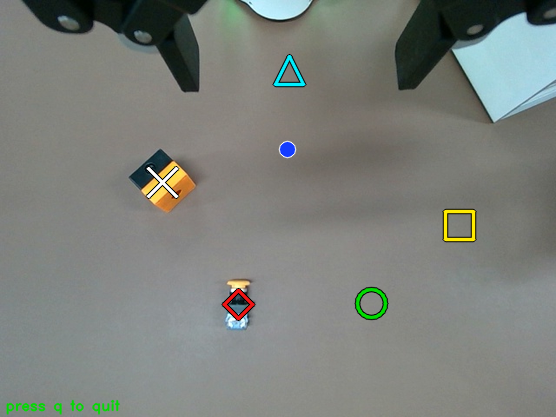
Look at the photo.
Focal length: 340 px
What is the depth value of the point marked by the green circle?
approx. 22.8 in

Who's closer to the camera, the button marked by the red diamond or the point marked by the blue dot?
the button marked by the red diamond

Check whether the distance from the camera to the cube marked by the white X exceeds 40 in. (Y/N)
N

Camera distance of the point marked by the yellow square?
approx. 24.0 in

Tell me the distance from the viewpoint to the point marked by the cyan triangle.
approx. 26.4 in

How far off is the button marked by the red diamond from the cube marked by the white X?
approx. 9.2 in

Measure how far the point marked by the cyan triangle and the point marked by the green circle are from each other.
approx. 18.5 in

